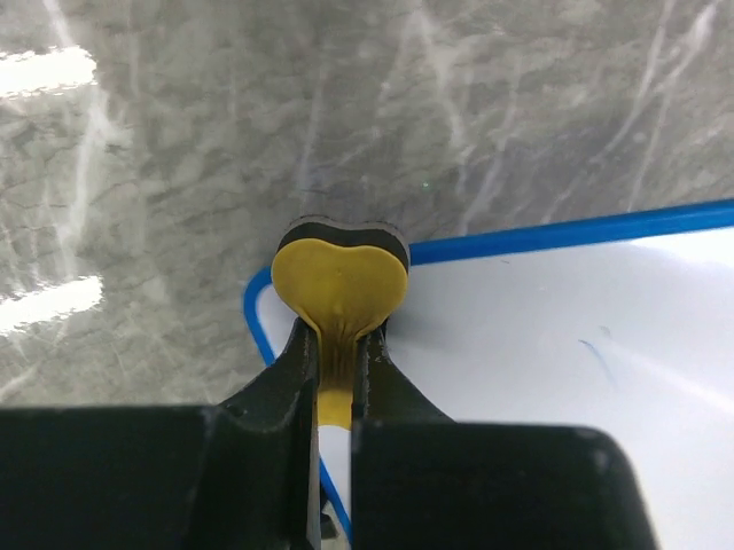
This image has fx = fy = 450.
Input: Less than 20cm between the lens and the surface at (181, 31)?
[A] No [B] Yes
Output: [B]
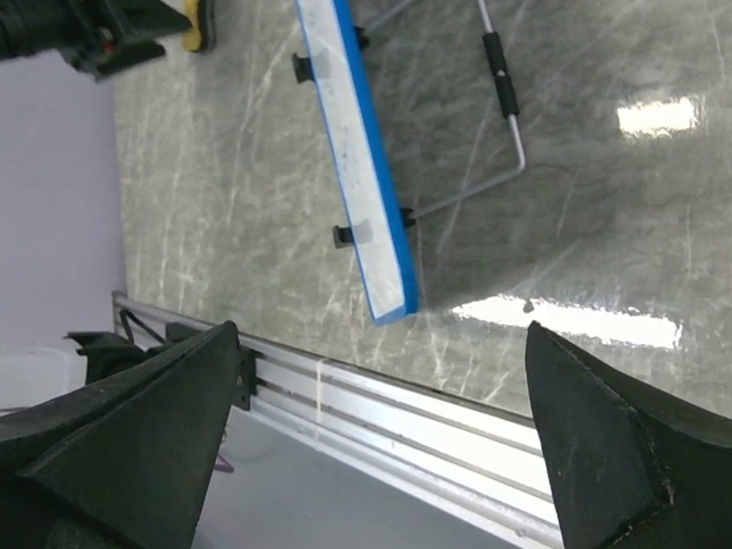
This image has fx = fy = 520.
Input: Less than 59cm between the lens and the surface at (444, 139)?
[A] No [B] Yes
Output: [B]
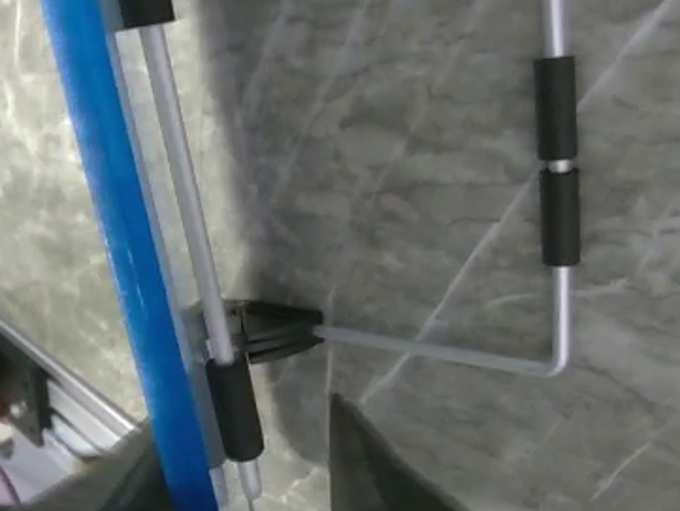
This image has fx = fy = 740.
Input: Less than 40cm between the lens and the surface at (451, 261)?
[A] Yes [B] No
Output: [A]
